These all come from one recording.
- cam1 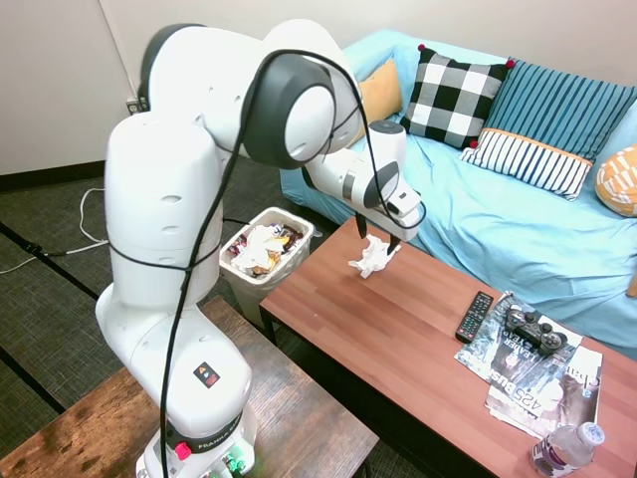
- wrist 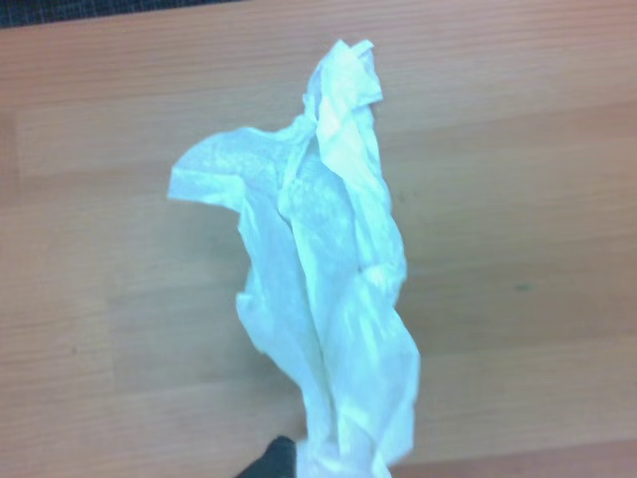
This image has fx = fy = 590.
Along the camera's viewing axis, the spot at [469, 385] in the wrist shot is 25.0 centimetres out.
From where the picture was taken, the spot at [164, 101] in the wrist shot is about 25.9 centimetres away.
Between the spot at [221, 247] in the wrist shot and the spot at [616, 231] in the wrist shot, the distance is 16.9 centimetres.
